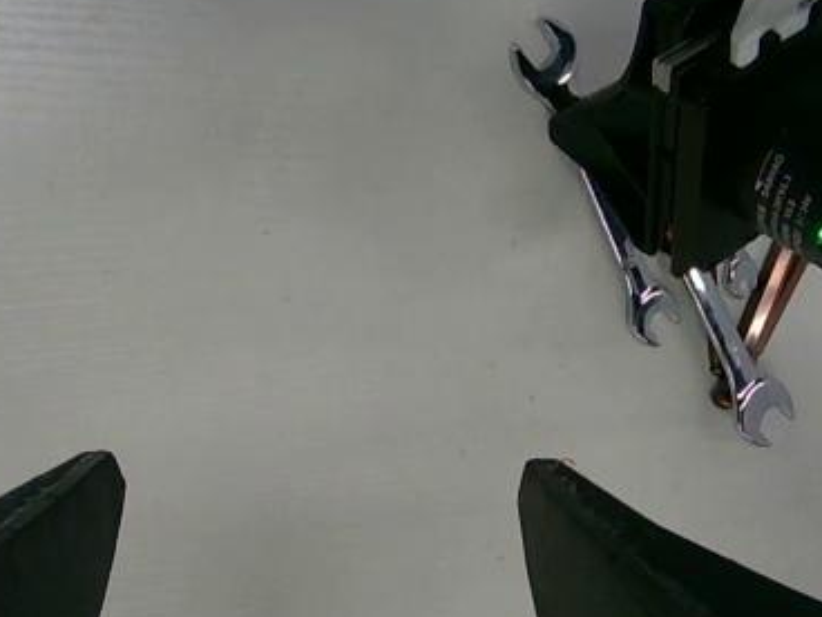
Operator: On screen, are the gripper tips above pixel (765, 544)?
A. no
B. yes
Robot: B
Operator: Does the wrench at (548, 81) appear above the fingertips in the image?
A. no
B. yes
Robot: B
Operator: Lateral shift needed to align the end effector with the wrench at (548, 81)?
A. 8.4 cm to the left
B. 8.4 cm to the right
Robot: B
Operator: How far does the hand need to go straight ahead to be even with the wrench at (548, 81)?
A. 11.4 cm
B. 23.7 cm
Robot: B
